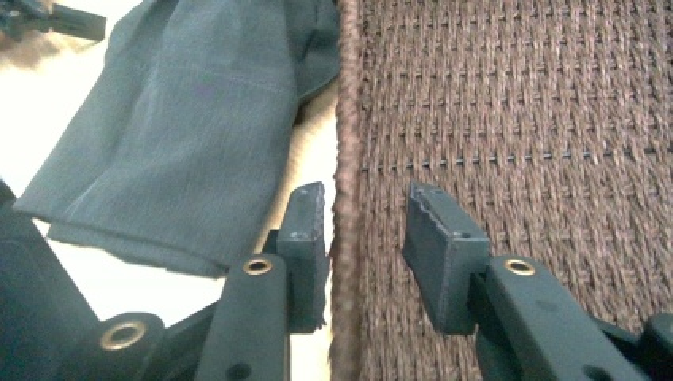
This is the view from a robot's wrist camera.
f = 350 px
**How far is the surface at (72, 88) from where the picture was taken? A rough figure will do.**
It's roughly 31cm from the lens.

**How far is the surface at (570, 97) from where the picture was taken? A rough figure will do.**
It's roughly 25cm from the lens.

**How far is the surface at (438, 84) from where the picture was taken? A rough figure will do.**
It's roughly 26cm from the lens.

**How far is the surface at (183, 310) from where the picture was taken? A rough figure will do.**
It's roughly 22cm from the lens.

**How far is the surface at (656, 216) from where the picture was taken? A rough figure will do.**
It's roughly 21cm from the lens.

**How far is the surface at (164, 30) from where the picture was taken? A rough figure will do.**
It's roughly 25cm from the lens.

